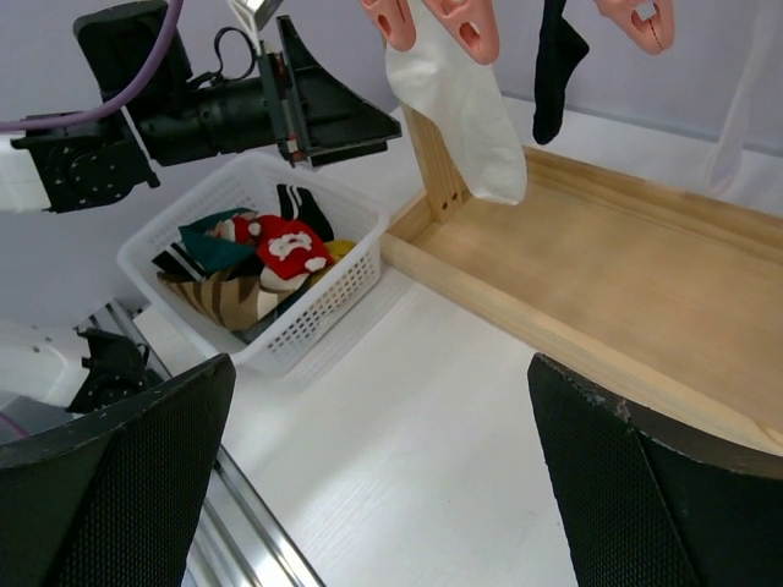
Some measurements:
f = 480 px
### Tap the pink clip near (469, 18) on its right side, camera view. Does the pink clip end up closer or farther, relative to the white sock near (724, 164)? Return JSON.
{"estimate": "farther"}

### In standard pixel coordinates, does the white sock near (724, 164) have a larger x-coordinate than the pink clip? Return JSON.
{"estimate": "yes"}

### If a crop mistakenly cut the basket near (246, 182) out of the photo, which half was removed, left or right? Return JSON.
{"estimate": "left"}

### For a time-of-flight sensor at the lens, would the white sock near (724, 164) or the pink clip return its echo earlier? Answer the white sock near (724, 164) or the pink clip. Return JSON.
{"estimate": "the pink clip"}

